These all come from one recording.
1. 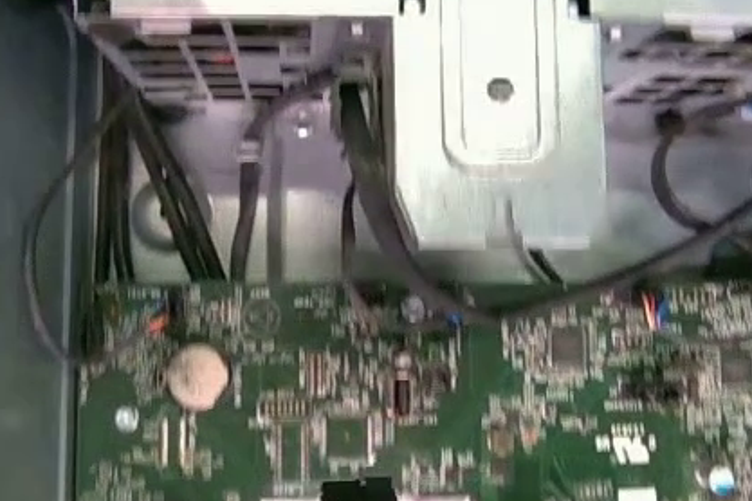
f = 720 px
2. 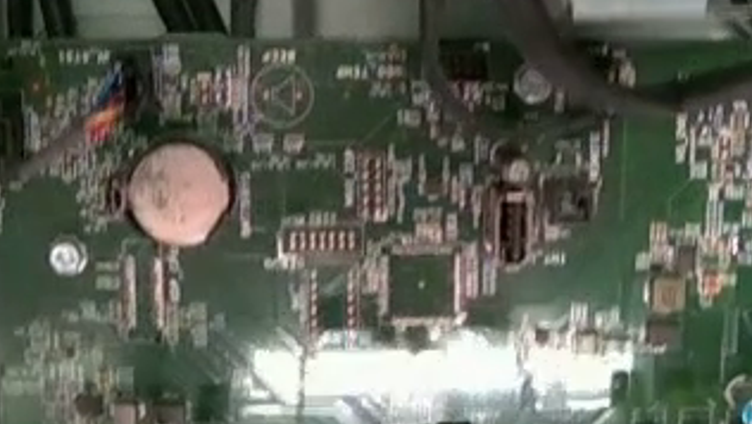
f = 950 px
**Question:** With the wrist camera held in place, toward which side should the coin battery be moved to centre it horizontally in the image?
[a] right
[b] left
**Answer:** [a]

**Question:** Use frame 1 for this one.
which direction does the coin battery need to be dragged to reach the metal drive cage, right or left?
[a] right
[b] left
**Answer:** [a]

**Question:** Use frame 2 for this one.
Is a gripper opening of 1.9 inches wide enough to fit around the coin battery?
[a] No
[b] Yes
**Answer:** [b]

